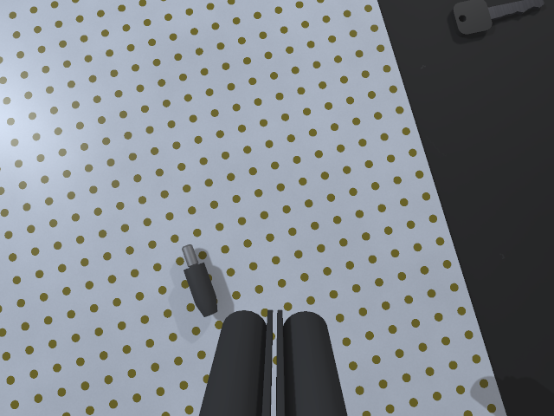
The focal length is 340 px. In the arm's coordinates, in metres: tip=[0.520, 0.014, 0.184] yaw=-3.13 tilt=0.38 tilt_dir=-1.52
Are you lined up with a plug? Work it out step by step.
Plug: at (199, 282)
Spot straight below the gripper: (278, 286)
Gap right in the picture ≈ -0.038 m
Gap up in the picture ≈ 0.002 m
Picture right, in the arm's axes = (cos(yaw), sin(yaw)) = (cos(-3.13), sin(-3.13)) = (-1.000, -0.012)
Picture up, in the arm's axes = (-sin(yaw), cos(yaw)) = (0.012, -1.000)
Move = gap right × picture right + gap up × picture up = -0.038 × (-1.000, -0.012) + 0.002 × (0.012, -1.000) = (0.038, -0.002) m
Target = tip + move = (0.520, 0.014) + (0.038, -0.002) = (0.558, 0.012) m
Length of the move = √(0.038² + (-0.002)²) = 0.038 m
Lined up (within 0.02 m)? 0.038 ≥ 0.02, so no
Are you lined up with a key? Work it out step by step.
Key: at (484, 15)
Spot straight below the gripper: (278, 286)
Gap right in the picture ≈ 0.110 m
Gap up in the picture ≈ 0.147 m
Picture right, in the arm's axes = (cos(yaw), sin(yaw)) = (cos(-3.13), sin(-3.13)) = (-1.000, -0.012)
Picture up, in the arm's axes = (-sin(yaw), cos(yaw)) = (0.012, -1.000)
Move = gap right × picture right + gap up × picture up = 0.110 × (-1.000, -0.012) + 0.147 × (0.012, -1.000) = (-0.108, -0.148) m
Target = tip + move = (0.520, 0.014) + (-0.108, -0.148) = (0.412, -0.134) m
Length of the move = √((-0.108)² + (-0.148)²) = 0.183 m
Lined up (within 0.02 m)? 0.183 ≥ 0.02, so no
